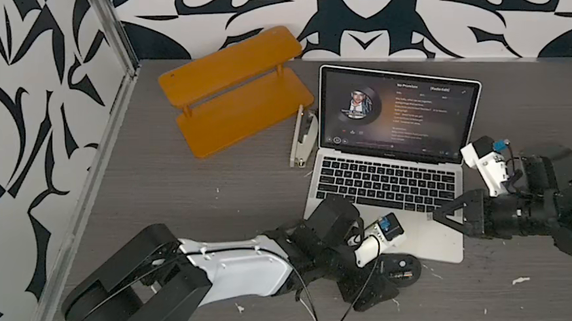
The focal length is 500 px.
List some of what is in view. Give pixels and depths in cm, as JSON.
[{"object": "grey stapler", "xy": [306, 124], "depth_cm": 107.6}]
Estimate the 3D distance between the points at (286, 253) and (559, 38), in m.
0.909
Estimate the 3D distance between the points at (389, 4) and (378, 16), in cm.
4.1
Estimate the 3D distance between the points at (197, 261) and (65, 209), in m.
0.660
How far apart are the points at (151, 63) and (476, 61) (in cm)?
80.9
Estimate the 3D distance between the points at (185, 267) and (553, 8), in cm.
100.2
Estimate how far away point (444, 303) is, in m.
0.861
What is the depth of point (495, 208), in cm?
68.3
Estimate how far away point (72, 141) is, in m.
1.028
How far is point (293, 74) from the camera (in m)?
1.185
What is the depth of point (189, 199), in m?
0.984
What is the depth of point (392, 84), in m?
0.933
